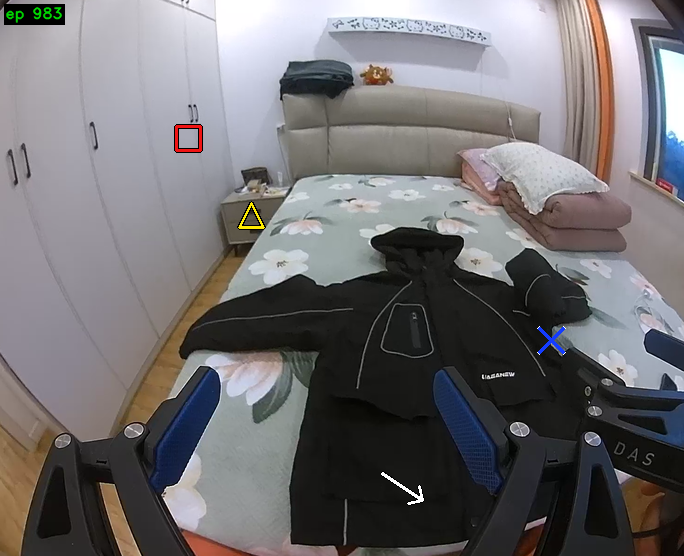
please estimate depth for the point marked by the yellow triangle approx. 1.93 meters
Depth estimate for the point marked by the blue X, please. approx. 0.55 meters
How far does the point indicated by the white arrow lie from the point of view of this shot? approx. 0.30 meters
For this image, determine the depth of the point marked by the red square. approx. 1.46 meters
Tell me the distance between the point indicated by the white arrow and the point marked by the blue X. approx. 0.49 meters
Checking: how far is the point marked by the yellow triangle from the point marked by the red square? approx. 0.71 meters
